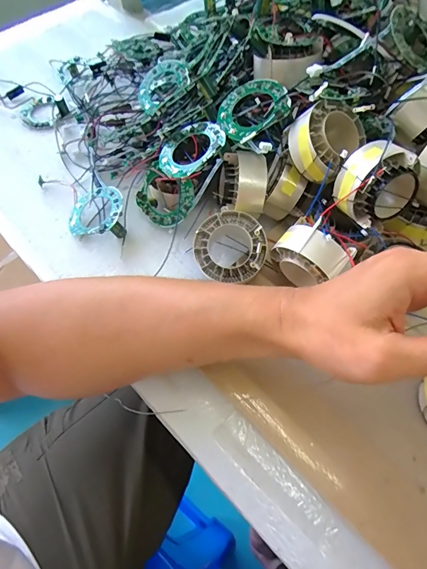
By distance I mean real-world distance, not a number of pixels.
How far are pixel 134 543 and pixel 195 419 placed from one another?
0.223 metres

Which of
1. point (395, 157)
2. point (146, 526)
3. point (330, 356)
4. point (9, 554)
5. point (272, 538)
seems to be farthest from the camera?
point (146, 526)

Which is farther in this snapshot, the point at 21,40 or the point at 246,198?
the point at 21,40

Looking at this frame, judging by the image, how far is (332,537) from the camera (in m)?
0.250

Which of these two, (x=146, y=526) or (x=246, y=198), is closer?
(x=246, y=198)

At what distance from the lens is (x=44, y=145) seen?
0.458 meters

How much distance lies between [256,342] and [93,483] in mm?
303

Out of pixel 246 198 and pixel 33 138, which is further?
pixel 33 138

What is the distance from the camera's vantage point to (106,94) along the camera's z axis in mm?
504

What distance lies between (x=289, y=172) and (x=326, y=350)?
194 mm

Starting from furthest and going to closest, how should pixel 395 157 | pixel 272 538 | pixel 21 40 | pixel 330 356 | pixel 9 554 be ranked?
pixel 21 40
pixel 9 554
pixel 395 157
pixel 272 538
pixel 330 356

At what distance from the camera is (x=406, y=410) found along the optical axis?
0.956 ft

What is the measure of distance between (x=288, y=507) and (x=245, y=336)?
13.4 centimetres

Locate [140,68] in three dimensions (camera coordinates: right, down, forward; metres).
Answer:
(-0.101, -0.299, 0.497)

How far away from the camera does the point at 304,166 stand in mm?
311

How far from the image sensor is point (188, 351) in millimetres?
257

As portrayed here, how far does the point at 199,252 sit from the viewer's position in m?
0.329

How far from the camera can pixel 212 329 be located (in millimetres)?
245

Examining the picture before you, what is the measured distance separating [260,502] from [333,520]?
52 millimetres

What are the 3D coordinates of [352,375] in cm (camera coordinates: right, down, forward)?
(7.5, 4.9, 19.4)

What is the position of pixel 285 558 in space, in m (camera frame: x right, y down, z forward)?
(0.050, 0.190, 0.249)

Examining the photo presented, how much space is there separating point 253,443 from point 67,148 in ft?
1.293

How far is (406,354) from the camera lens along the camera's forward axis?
0.590 ft
